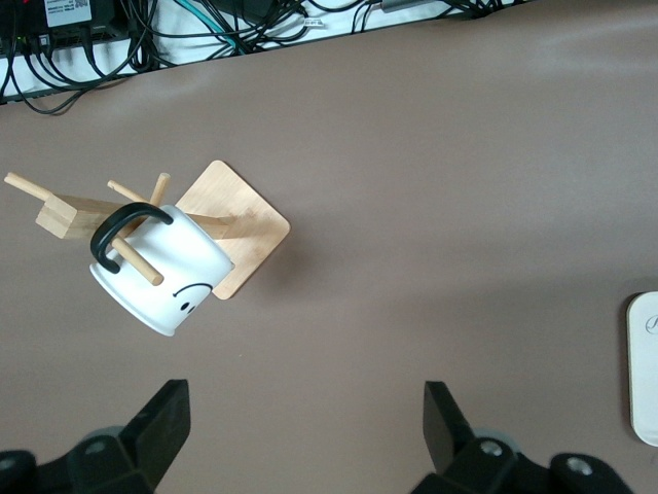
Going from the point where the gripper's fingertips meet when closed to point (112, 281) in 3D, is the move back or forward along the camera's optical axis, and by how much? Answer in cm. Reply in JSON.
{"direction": "forward", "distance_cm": 16.5}

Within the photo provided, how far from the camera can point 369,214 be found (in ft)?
1.982

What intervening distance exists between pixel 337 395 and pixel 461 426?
1.729ft

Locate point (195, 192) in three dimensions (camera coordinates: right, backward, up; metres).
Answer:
(-0.213, -0.620, 0.091)

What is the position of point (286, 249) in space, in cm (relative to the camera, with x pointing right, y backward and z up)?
(-7.1, -61.7, 0.3)

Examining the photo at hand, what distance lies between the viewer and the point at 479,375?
0.594 metres

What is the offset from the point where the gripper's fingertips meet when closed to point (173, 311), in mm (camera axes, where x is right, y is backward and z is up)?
(-126, -177, 11)

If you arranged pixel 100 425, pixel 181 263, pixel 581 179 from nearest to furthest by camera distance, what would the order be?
pixel 181 263 < pixel 581 179 < pixel 100 425

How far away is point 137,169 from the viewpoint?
63.7cm

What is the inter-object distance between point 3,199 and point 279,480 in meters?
0.648

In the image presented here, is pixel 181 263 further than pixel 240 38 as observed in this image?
No

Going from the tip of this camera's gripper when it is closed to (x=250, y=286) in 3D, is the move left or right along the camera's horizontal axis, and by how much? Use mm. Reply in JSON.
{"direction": "left", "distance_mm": 118}

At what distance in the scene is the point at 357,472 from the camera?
2.013 feet

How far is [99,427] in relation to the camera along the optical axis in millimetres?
651

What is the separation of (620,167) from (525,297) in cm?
23.1

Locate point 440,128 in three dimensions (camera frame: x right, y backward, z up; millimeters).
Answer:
(161, -592, 183)

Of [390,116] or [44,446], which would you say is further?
[44,446]

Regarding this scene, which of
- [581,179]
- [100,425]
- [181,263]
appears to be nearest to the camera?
[181,263]

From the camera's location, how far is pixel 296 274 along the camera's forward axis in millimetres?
616

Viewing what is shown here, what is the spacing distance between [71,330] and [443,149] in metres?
0.664

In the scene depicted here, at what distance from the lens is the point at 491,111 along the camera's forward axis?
58.4 cm

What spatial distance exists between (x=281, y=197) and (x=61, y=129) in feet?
1.266

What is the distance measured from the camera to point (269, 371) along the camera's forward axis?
62.3 cm

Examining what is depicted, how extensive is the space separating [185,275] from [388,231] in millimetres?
340

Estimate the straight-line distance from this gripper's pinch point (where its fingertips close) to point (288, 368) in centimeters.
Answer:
47.6

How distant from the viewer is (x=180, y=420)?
5.63 inches
